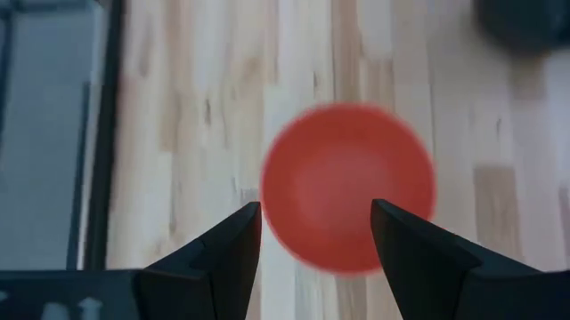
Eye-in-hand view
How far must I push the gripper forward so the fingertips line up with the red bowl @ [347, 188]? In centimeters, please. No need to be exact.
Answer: About 19 centimeters
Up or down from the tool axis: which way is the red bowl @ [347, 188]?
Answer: Down
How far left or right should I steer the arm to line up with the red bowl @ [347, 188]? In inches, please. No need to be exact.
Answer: Right by 2 inches
